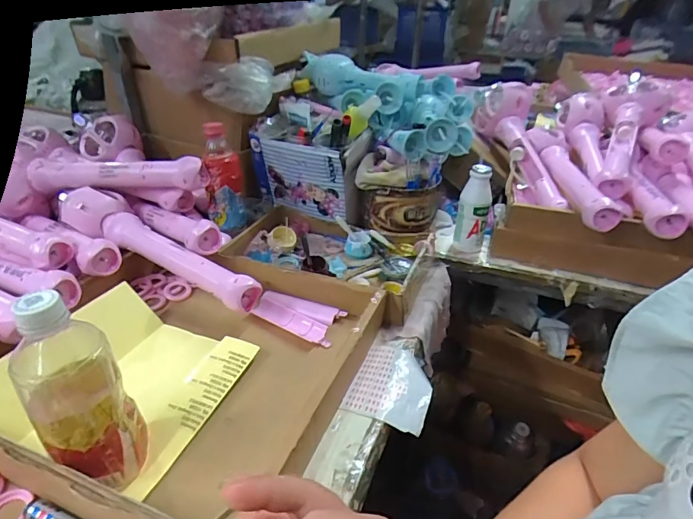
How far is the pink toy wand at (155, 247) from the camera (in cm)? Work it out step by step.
Opposite edges: (60, 193), (261, 295)
Actual span ≈ 30.6 cm
Span in pixels = √((261 − 60)² + (295 − 193)²) = 225 px
Focal length ≈ 430 px
Depth = focal length × actual span ÷ span in pixels = 430 × 30.6 ÷ 225 = 58.5 cm
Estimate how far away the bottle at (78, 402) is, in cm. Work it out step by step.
Opposite edges: (30, 293), (118, 490)
Actual span ≈ 17.6 cm
Span in pixels = √((118 − 30)² + (490 − 293)²) = 216 px
Depth = focal length × actual span ÷ span in pixels = 430 × 17.6 ÷ 216 = 35.0 cm
